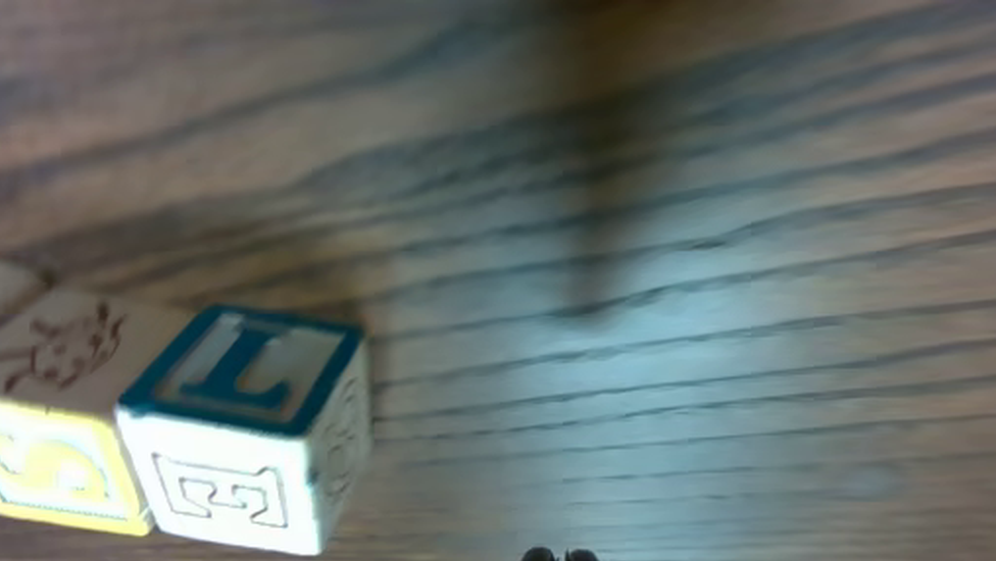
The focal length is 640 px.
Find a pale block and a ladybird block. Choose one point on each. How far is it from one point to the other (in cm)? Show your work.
Pale block: at (246, 408), depth: about 9.8 cm
Ladybird block: at (34, 385), depth: about 9.8 cm
Gap in the image plane: about 3.3 cm
Depth gap = 9.8 - 9.8 = 0.0 cm
Straight-line distance = sqrt(gap in the image plane^2 + depth gap^2) = sqrt(3.3^2 + 0.0^2) = 3.3 cm
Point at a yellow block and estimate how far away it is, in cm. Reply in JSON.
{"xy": [38, 459], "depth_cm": 10.1}
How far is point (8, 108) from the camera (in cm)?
9.8
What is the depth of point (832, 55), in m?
0.084
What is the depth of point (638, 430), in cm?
12.8
